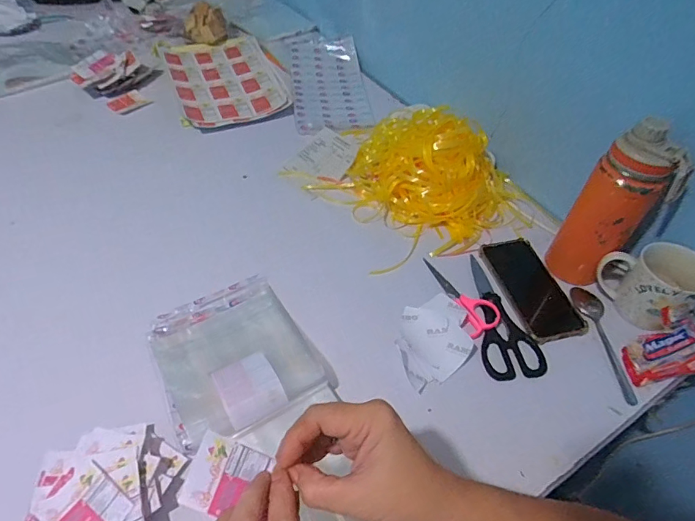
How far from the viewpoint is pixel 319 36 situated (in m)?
1.078

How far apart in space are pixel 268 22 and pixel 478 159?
72.7cm

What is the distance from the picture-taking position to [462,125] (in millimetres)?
698

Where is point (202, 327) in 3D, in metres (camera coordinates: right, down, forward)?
(-0.181, 0.083, 0.555)

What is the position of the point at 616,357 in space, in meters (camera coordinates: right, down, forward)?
(0.337, 0.122, 0.571)

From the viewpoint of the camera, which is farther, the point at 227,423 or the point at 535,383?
the point at 535,383

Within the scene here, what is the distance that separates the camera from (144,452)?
45.0cm

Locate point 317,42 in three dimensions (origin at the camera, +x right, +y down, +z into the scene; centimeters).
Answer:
(-7.3, -51.9, 106.7)

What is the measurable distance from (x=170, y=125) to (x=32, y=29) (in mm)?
619

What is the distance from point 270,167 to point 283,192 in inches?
2.52

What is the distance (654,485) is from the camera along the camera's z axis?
2.674 feet

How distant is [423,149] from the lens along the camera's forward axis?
684mm

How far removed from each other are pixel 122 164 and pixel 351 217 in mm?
423

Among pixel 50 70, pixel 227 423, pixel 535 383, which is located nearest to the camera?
pixel 227 423

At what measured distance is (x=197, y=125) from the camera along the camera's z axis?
33.51 inches

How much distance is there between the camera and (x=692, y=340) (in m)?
0.566

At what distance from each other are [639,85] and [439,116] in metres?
0.276

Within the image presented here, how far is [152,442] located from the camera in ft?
1.562

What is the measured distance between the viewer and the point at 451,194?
696mm

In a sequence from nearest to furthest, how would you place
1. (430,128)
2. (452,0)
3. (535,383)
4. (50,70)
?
1. (535,383)
2. (430,128)
3. (452,0)
4. (50,70)

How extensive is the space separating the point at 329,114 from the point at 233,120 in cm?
18.7

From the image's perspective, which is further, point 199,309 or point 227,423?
point 199,309

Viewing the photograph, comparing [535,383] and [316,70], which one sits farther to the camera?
[316,70]
